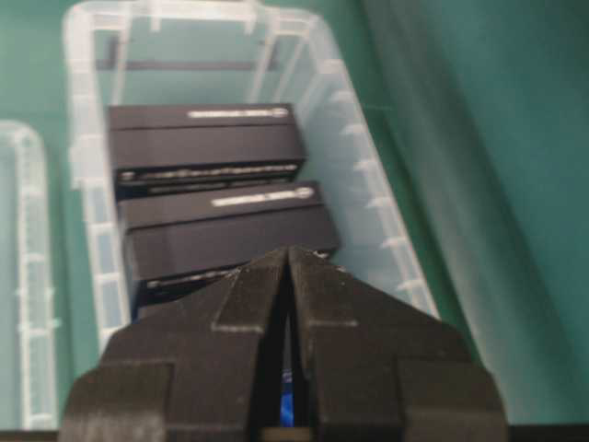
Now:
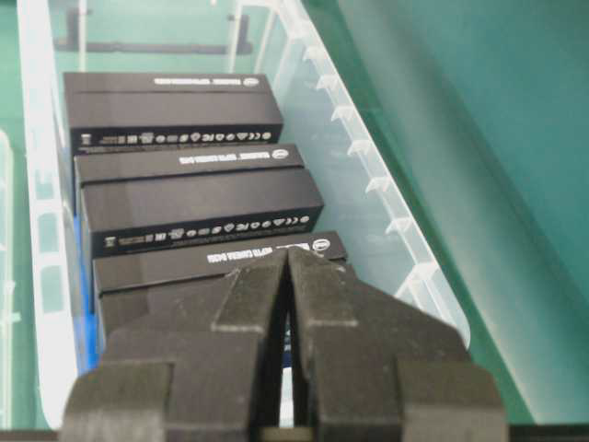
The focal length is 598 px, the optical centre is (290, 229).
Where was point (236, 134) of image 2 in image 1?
[263, 167]
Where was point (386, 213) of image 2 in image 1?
[397, 273]
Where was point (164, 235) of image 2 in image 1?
[199, 276]
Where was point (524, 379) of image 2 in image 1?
[499, 385]
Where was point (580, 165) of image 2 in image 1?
[574, 200]
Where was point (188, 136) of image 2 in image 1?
[219, 170]
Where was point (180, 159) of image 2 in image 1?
[214, 202]
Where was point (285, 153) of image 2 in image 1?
[308, 191]
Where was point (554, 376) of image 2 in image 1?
[525, 384]
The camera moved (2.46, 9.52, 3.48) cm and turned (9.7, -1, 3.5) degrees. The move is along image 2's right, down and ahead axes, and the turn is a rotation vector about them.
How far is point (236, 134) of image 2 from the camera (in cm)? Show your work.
In image 1: (263, 167)
Lens distortion: small
With the camera's turn undone = (263, 167) rotated by (-9.7, 1, -3.5) degrees = (273, 270)
Shift in y = 270 - 134 = 136 px
Pixels from centre = 270 - 229 = 41 px
Depth = (focal length × move down - pixels from centre × move ahead) / shift = (598 × 9.52 - 41 × 3.48) / 136 = (5692.96 - 142.68) / 136 = 5550.28 / 136 = 40.8 cm
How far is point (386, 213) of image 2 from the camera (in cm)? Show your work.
In image 1: (397, 273)
Lens distortion: small
With the camera's turn undone = (397, 273) rotated by (-9.7, 1, -3.5) degrees = (417, 370)
Shift in y = 370 - 213 = 157 px
Pixels from centre = 370 - 229 = 141 px
Depth = (focal length × move down - pixels from centre × move ahead) / shift = (598 × 9.52 - 141 × 3.48) / 157 = (5692.96 - 490.68) / 157 = 5202.28 / 157 = 33.1 cm
